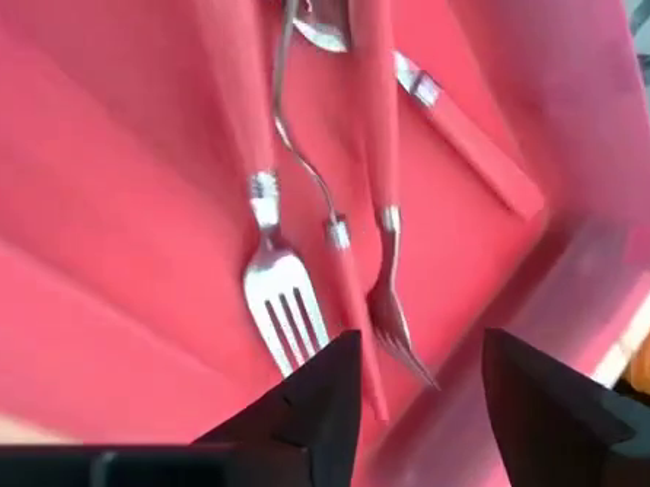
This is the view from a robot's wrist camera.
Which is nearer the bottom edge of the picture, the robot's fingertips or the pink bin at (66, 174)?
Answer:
The robot's fingertips.
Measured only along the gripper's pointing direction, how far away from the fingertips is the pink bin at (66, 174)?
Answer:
Roughly 3.9 cm.
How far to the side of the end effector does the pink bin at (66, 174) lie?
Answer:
10.1 cm left.
